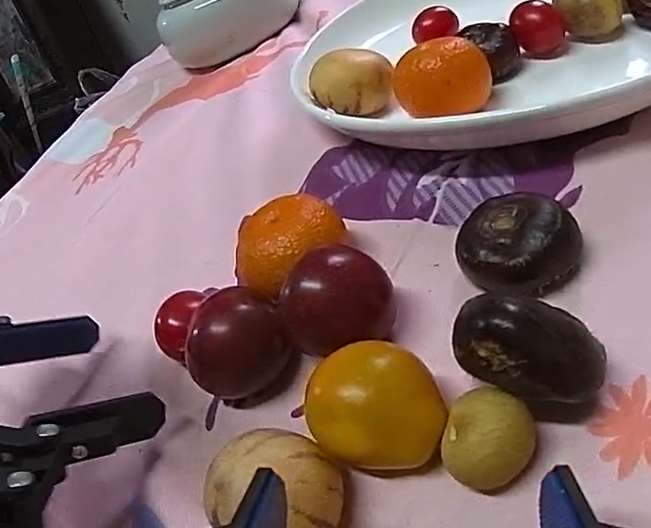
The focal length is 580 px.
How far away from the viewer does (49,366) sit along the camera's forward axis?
0.951ft

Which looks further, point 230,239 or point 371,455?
point 230,239

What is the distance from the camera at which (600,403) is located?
15.0 cm

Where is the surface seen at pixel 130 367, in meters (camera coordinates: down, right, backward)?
(0.046, -0.093, -0.257)

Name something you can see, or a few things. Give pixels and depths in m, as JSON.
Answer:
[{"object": "tan speckled fruit", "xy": [311, 502], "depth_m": 0.146}]

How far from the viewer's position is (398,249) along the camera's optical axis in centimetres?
23.1

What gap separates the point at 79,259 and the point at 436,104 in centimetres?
24.3

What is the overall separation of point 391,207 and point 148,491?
0.156 metres

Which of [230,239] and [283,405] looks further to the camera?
[230,239]

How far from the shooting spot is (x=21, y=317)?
1.119ft

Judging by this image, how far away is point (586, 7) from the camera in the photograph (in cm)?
26.9

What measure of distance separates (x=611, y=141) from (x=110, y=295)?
0.873 ft

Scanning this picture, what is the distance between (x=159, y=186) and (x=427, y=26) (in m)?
0.197

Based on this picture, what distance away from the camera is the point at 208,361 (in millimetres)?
197

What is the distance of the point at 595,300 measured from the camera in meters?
0.177

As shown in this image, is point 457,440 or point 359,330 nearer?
point 457,440

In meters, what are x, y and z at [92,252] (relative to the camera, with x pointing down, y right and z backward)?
(-0.011, -0.151, -0.352)

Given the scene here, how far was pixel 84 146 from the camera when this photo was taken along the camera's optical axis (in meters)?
0.504
